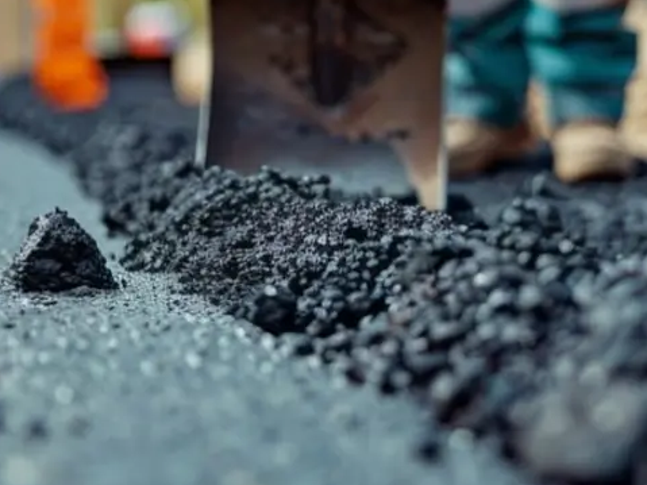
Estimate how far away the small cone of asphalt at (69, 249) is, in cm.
146.8
